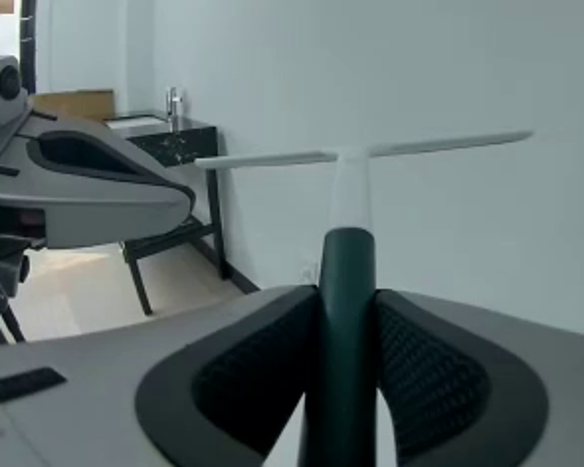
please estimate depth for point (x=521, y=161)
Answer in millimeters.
483 mm
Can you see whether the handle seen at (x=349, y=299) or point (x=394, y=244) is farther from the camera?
Point (x=394, y=244)
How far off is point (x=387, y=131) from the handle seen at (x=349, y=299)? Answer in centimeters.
69.3 cm
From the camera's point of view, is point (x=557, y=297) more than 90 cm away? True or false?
False
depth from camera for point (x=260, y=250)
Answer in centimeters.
143.4 cm
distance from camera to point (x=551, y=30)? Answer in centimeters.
33.0 cm
